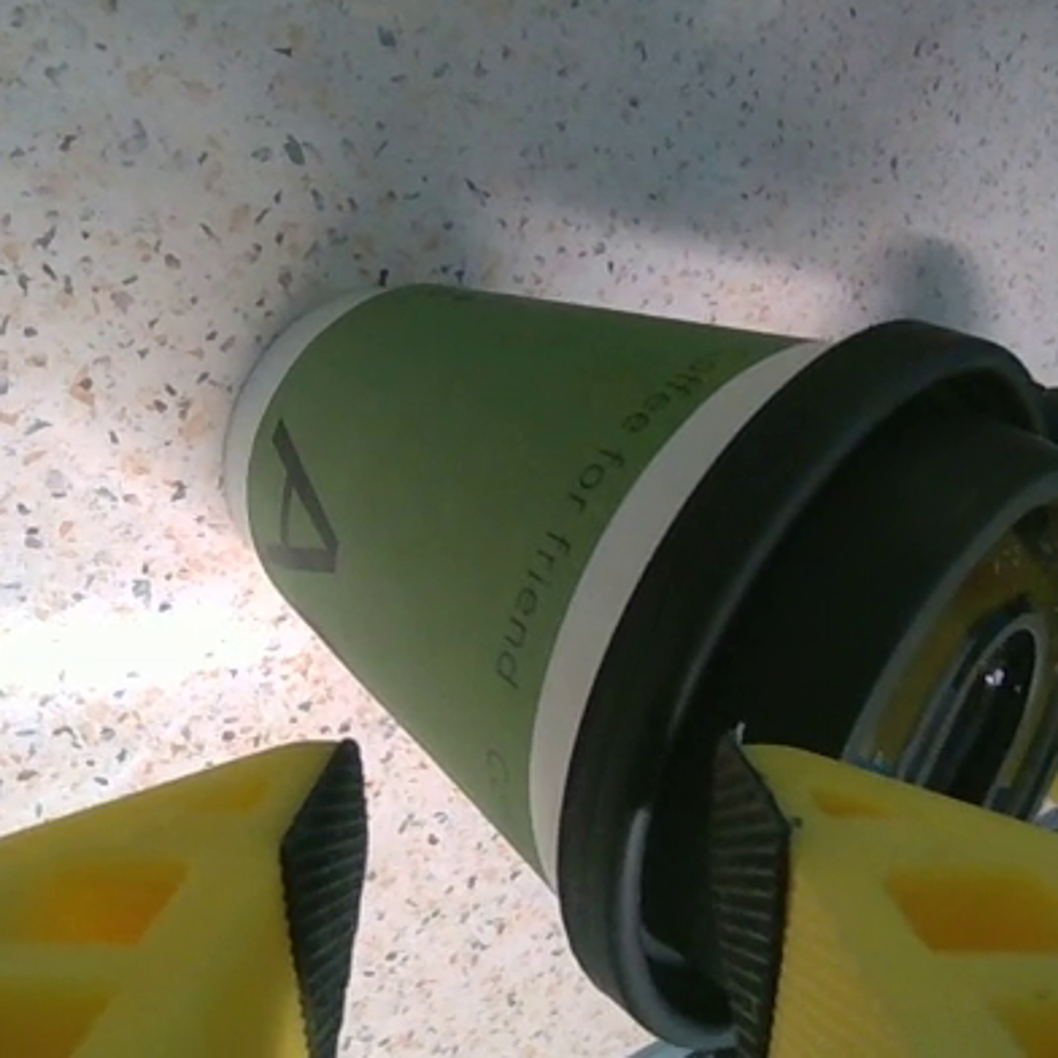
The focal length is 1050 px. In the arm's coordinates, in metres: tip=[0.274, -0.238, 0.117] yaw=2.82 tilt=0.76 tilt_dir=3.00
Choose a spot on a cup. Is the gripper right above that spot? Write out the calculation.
Cup: at (470, 492)
Spot straight below the gripper: (86, 458)
Gap right in the picture: about 0.020 m
Gap up in the picture: about 0.012 m (measured parallel to the ground, though from here the point appears below the landing spot)
Picture right, in the arm's axes = (cos(yaw), sin(yaw)) = (cos(2.82), sin(2.82)) = (-0.949, 0.316)
Picture up, in the arm's axes = (-sin(yaw), cos(yaw)) = (-0.316, -0.949)
Move = gap right * picture right + gap up * picture up = 0.020 * (-0.949, 0.316) + 0.012 * (-0.316, -0.949) = (-0.023, -0.005) m
New position = tip + move = (0.274, -0.238) + (-0.023, -0.005) = (0.251, -0.243) m
Length of the move = sqrt((-0.023)^2 + (-0.005)^2) = 0.024 m
Lined up (within 0.02 m)? 0.024 >= 0.02, so no
